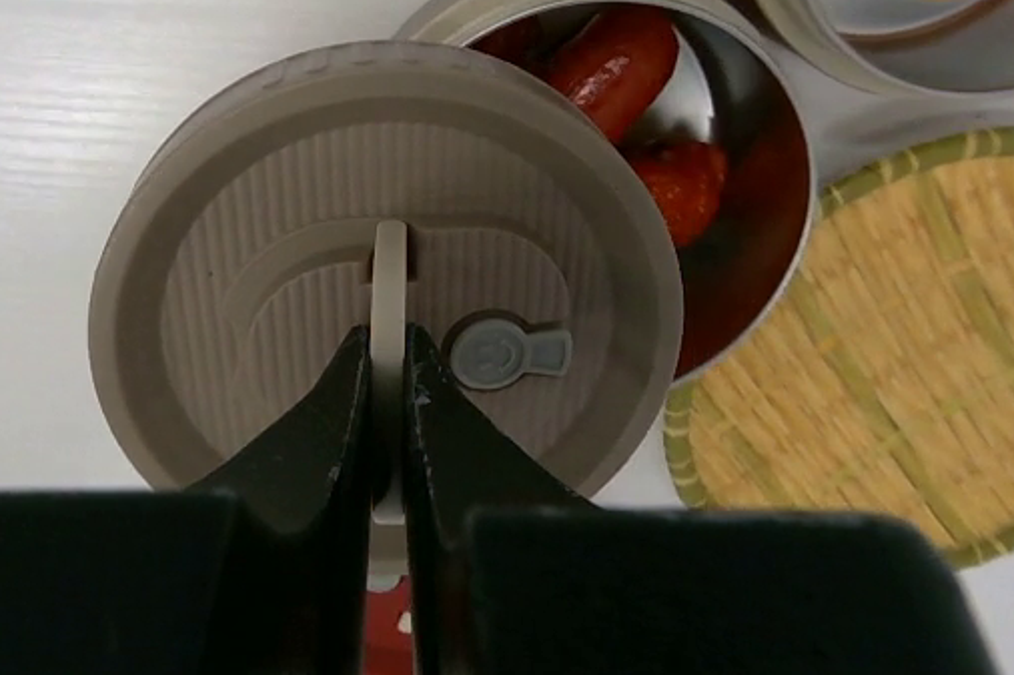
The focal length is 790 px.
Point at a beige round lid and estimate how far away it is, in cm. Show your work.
Pixel: (235, 273)
Endpoints: (101, 261), (676, 271)
Span in the image = sqrt((676 - 101)^2 + (271 - 261)^2) = 575 px
Physical span ≈ 10.5 cm
Depth = focal length * physical span / span in the image = 790 * 10.5 / 575 = 14.4 cm
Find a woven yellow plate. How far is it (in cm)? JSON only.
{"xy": [890, 391], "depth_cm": 26.9}
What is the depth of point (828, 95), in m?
0.228
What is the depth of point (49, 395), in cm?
26.5
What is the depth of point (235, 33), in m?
0.214
